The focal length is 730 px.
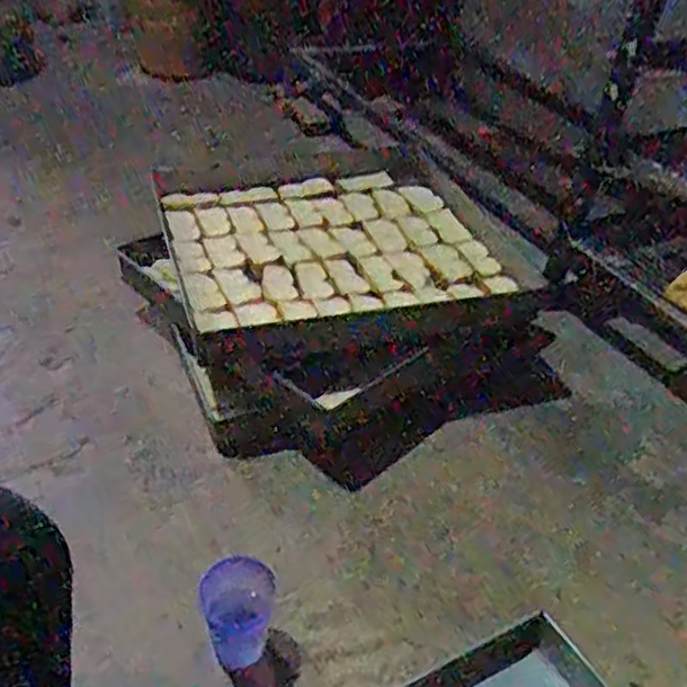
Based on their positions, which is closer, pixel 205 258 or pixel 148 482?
pixel 148 482

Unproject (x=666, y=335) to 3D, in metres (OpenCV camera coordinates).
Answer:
(0.472, -0.012, 1.063)

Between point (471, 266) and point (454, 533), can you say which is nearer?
point (454, 533)

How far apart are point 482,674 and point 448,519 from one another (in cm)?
22.3

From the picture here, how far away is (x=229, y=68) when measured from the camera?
1.030 metres

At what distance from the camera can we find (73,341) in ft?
3.424

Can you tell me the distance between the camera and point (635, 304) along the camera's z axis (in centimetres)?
109.1

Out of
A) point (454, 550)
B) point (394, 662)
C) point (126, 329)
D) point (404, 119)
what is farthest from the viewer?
point (404, 119)

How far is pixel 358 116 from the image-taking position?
123.4 centimetres

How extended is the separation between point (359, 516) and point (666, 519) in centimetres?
40.8

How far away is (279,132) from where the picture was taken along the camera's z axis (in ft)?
3.946

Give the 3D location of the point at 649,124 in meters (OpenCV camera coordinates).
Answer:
(0.472, -0.338, 1.122)

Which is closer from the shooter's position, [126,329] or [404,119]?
[126,329]

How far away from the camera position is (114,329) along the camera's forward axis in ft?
3.354

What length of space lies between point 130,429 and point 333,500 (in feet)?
0.981

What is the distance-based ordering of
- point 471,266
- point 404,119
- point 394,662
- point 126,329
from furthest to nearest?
point 404,119 > point 471,266 > point 126,329 > point 394,662

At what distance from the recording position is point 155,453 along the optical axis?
3.192ft

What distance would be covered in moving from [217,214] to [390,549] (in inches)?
24.87

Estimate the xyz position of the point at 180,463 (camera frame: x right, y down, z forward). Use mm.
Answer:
(-215, 159, 961)

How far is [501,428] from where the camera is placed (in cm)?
103.3

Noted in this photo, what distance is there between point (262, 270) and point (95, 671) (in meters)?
0.551

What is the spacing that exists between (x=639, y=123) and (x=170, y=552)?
929 mm

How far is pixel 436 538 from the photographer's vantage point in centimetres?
91.9
